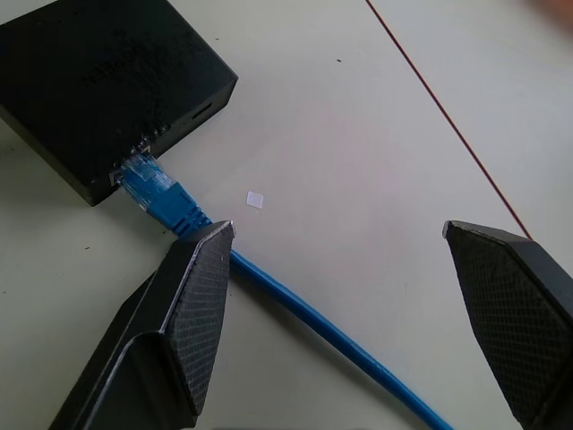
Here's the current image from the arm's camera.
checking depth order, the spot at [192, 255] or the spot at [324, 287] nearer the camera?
spot at [192, 255]
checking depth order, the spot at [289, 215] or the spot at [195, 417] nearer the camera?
spot at [195, 417]
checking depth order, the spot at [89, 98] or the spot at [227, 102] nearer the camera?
spot at [89, 98]
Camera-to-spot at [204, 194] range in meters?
0.116
